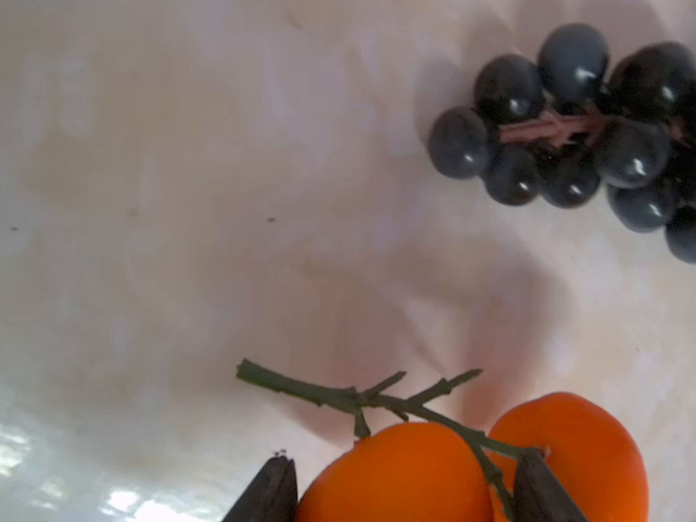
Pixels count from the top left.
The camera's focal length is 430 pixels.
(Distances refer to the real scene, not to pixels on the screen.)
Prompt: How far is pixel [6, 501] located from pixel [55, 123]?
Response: ~7.5 centimetres

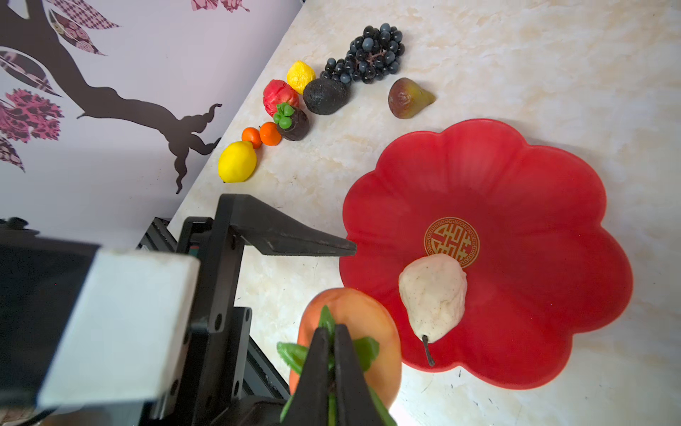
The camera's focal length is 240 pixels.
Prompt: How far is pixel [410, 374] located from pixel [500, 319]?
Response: ~11.1 centimetres

